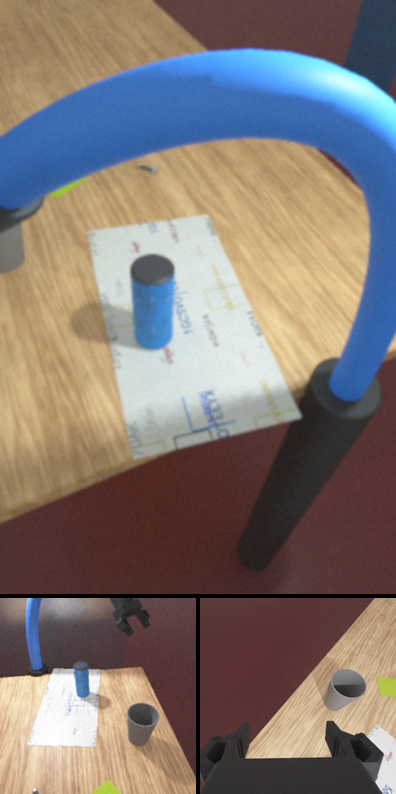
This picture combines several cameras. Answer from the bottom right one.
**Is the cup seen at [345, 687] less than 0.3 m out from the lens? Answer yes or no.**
no

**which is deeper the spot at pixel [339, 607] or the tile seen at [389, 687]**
That would be the spot at pixel [339, 607].

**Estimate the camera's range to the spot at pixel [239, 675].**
It's 135.0 cm away.

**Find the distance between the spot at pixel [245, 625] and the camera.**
About 170.3 cm.

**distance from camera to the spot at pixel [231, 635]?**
160.2 cm.

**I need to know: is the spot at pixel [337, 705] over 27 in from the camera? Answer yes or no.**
no

